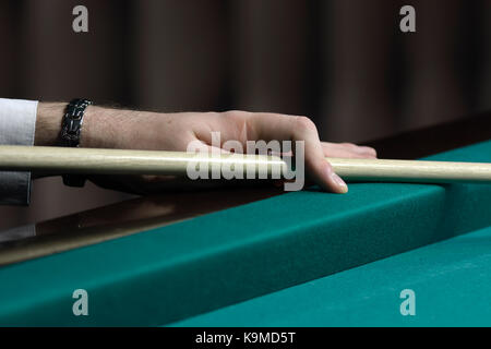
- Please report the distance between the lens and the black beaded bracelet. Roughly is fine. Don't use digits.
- seventy-one centimetres
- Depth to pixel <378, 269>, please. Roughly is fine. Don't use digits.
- sixty centimetres
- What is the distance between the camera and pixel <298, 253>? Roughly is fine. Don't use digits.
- fifty-seven centimetres
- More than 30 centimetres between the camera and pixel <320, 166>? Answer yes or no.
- yes
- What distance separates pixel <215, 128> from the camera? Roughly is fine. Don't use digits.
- sixty-nine centimetres
